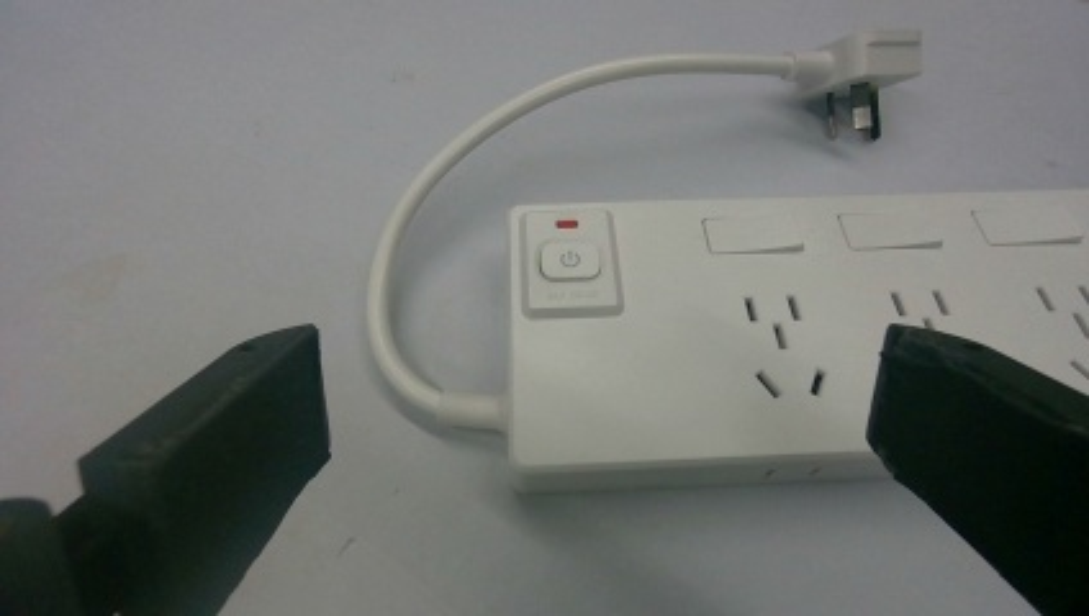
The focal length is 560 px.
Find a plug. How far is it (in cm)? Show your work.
Location: (841, 70)
Edges: (852, 34), (852, 127)
Size in pixels = 127 - 34 = 93 px
Physical size: about 3.4 cm
Depth = focal length * physical size / size in pixels = 560 * 3.4 / 93 = 20.5 cm
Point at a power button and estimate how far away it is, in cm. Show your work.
Location: (568, 257)
Edges: (540, 261), (599, 261)
Size in pixels = 599 - 540 = 59 px
Physical size: about 1.8 cm
Depth = focal length * physical size / size in pixels = 560 * 1.8 / 59 = 17.1 cm
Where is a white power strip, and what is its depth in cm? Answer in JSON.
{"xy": [705, 311], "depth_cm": 16.2}
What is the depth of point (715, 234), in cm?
17.5
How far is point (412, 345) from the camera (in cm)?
18.4
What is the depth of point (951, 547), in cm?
15.3
